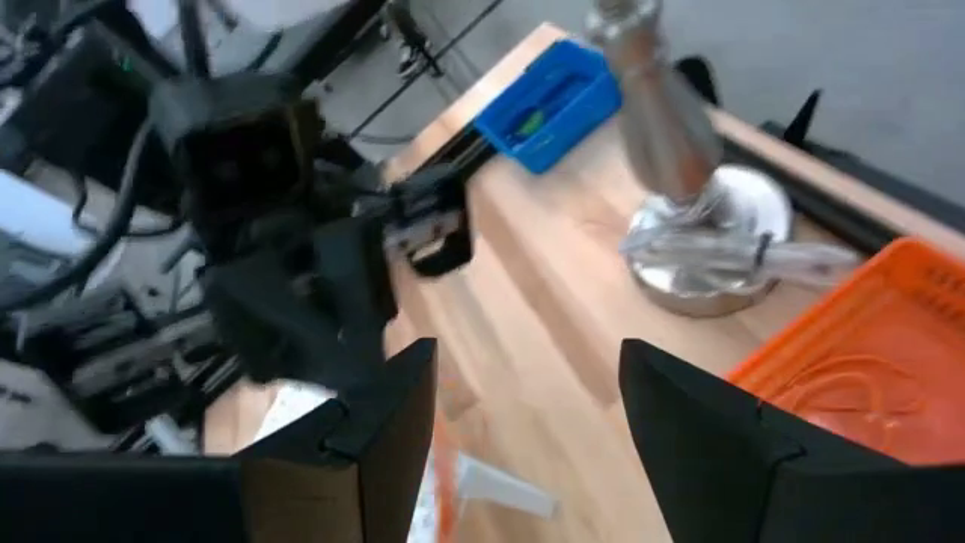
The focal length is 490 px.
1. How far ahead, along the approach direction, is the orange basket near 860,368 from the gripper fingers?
about 18 centimeters
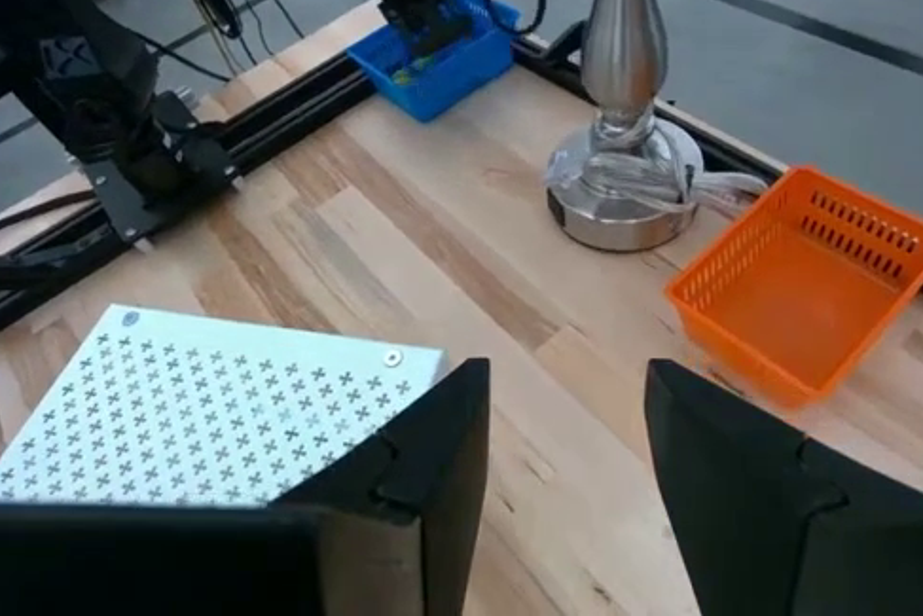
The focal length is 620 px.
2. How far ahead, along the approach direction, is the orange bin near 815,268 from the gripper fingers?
about 33 centimeters
